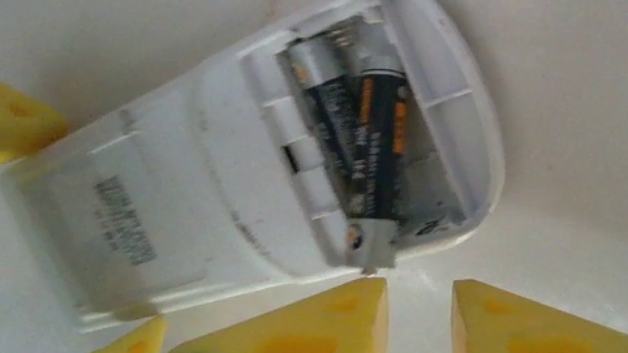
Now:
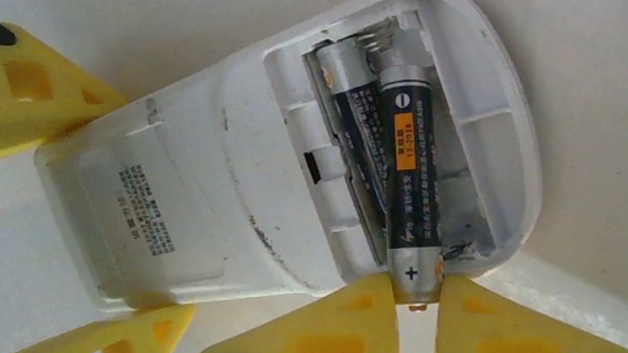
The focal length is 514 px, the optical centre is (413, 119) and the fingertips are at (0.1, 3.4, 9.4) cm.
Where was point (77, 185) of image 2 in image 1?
[50, 204]
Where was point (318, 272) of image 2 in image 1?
[302, 260]
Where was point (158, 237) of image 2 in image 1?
[138, 247]
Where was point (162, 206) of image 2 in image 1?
[141, 215]
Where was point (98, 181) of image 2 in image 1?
[72, 197]
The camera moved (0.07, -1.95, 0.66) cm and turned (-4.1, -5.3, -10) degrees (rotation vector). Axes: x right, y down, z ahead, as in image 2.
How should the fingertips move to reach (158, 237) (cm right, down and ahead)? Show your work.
Match in image 1: (138, 247)
Lens distortion: small
With the camera's turn undone = (138, 247) rotated by (4.1, 5.3, 10) degrees = (185, 161)
Parallax in y = 161 − 237 = -76 px
Pixels from centre = 161 − 119 = 42 px
Depth = (focal length × move down − pixels from centre × move ahead) / parallax = (514 × (-1.95) − 42 × 0.66) / (-76) = (-1002.3 − 27.72) / (-76) = -1030.02 / (-76) = 13.6 cm
Right of the camera = (x − centre x) × depth / focal length = (158 − 413) × 13.6 / 514 = -6.7 cm
Down from the camera = (y − centre y) × depth / focal length = (237 − 119) × 13.6 / 514 = 3.1 cm
From the fingertips = (right, down, depth) − fingertips = (-6.7, 3.1, 13.6) − (0.1, 3.4, 9.4) = (-6.8, -0.3, 4.2) cm
Between the fingers? no
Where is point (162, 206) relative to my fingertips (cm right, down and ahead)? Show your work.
Match in image 1: (141, 215)
Lens distortion: small
With the camera's turn undone = (141, 215) rotated by (4.1, 5.3, 10) degrees = (192, 132)
Parallax in y = 132 − 206 = -74 px
Pixels from centre = 132 − 119 = 13 px
Depth = (focal length × move down − pixels from centre × move ahead) / parallax = (514 × (-1.95) − 13 × 0.66) / (-74) = (-1002.3 − 8.58) / (-74) = -1010.88 / (-74) = 13.7 cm
Right of the camera = (x − centre x) × depth / focal length = (162 − 413) × 13.7 / 514 = -6.7 cm
Down from the camera = (y − centre y) × depth / focal length = (206 − 119) × 13.7 / 514 = 2.3 cm
From the fingertips = (right, down, depth) − fingertips = (-6.7, 2.3, 13.7) − (0.1, 3.4, 9.4) = (-6.8, -1.1, 4.3) cm
Between the fingers? no
